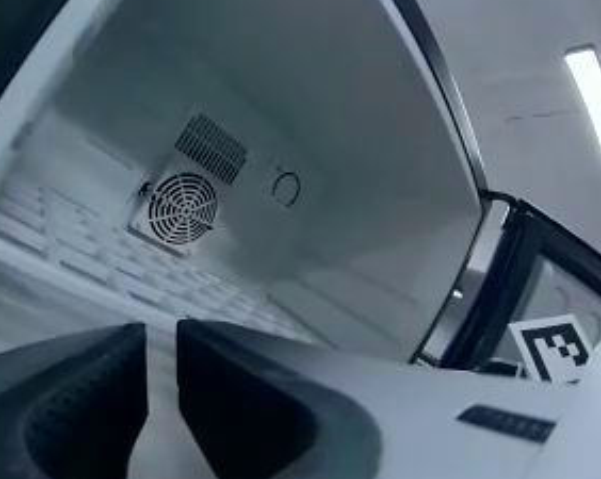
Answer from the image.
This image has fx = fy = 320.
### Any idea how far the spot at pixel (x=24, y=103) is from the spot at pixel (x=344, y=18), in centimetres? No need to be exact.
About 18 cm.

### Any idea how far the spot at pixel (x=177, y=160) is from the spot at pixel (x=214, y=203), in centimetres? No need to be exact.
About 7 cm.

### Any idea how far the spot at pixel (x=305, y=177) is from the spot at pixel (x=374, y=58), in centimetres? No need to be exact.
About 25 cm.

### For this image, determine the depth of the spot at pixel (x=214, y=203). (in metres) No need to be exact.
About 0.35 m.

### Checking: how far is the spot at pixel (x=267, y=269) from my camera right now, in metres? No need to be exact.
About 0.45 m.

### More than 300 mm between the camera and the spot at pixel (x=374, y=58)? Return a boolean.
False

